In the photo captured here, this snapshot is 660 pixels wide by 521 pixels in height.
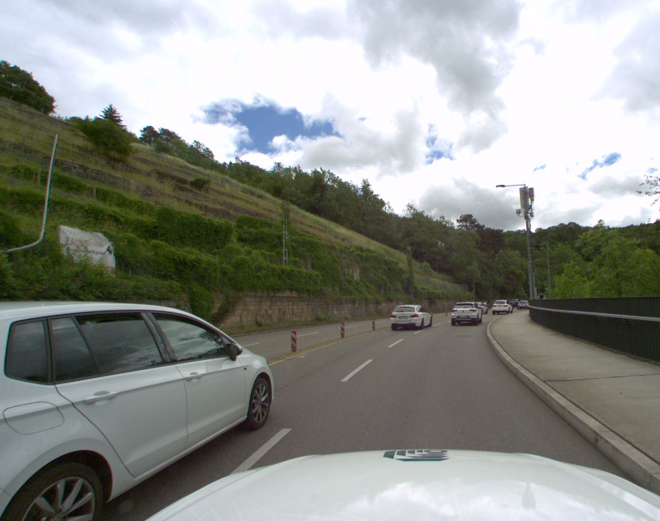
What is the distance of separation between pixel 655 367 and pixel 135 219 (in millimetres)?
23786

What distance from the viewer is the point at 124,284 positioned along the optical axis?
16.4 meters

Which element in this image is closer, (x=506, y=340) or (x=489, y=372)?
(x=489, y=372)

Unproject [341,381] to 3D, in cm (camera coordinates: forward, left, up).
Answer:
(760, -25, -235)

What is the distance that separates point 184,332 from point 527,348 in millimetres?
9177

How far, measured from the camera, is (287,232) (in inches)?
1167

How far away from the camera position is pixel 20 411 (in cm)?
234

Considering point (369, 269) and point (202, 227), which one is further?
point (369, 269)

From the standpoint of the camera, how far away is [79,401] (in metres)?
2.64

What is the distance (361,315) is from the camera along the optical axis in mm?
38113

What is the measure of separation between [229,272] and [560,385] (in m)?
20.2

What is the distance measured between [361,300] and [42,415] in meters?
36.6

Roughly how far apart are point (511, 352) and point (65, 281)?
13645 mm

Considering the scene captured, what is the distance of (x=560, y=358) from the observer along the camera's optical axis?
7.79m

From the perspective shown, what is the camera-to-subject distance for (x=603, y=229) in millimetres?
13181

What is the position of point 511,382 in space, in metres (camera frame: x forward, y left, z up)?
(6.63, -3.37, -2.24)

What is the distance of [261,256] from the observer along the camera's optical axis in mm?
28187

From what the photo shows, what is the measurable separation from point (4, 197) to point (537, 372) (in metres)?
21.0

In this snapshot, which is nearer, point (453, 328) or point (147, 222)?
point (453, 328)

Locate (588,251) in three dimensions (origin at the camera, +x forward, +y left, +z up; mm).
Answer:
(13084, -9589, 406)

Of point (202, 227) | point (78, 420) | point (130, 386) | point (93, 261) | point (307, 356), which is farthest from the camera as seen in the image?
point (202, 227)

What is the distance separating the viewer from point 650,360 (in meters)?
6.51

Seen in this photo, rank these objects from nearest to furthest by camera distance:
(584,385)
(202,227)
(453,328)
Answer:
(584,385) < (453,328) < (202,227)
